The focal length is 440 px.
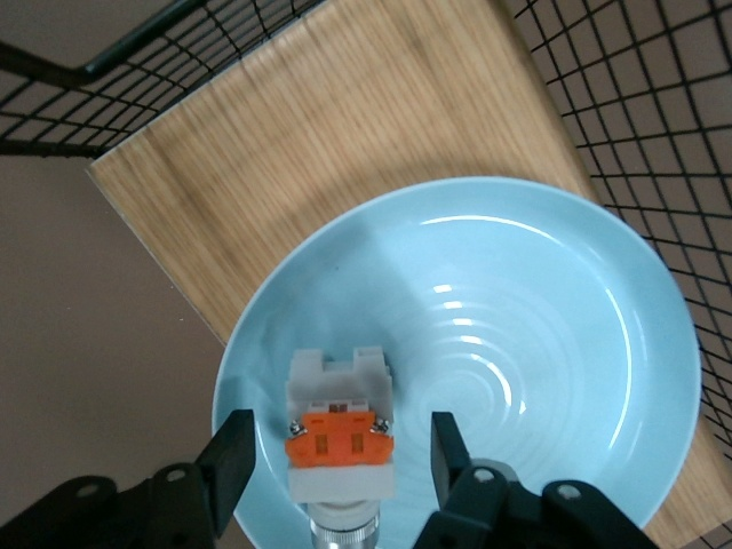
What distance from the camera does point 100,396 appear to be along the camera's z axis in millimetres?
327

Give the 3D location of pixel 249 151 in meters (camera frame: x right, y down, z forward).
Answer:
(-0.043, -0.046, 0.158)

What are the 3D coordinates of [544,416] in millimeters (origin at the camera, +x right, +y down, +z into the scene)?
(72, 57, 182)

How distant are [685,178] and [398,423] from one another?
0.441ft

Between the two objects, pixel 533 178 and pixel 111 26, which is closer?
pixel 533 178

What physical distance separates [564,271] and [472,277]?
0.115ft

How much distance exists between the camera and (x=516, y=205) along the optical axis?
0.518 ft

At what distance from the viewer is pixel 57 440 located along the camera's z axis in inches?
13.09

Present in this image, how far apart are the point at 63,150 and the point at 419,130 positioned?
0.397ft

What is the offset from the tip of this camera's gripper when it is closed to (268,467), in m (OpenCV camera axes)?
(-0.030, 0.013, 0.012)

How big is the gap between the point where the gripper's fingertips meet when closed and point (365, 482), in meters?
0.020

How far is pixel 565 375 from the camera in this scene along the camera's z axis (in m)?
0.178

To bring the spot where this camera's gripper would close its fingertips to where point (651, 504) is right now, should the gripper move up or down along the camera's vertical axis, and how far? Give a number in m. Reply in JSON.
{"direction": "down", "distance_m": 0.032}

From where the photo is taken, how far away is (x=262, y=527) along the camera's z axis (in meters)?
0.172

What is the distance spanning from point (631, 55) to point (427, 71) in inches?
2.51

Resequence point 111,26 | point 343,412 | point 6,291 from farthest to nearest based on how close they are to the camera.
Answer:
point 6,291 > point 111,26 > point 343,412

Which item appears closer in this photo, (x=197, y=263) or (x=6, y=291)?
(x=197, y=263)

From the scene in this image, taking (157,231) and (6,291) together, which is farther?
(6,291)

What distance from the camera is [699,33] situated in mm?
117

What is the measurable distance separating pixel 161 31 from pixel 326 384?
0.115m

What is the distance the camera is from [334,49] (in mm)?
153

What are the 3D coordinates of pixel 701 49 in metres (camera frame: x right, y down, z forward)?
(0.090, -0.062, 0.119)

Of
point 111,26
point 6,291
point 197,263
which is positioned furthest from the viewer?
point 6,291

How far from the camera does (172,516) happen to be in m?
0.090

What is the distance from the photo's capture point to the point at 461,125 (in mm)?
161

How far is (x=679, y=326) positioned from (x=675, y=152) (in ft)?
0.212

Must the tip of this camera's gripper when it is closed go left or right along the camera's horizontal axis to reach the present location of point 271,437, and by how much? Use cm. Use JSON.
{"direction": "left", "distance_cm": 2.8}
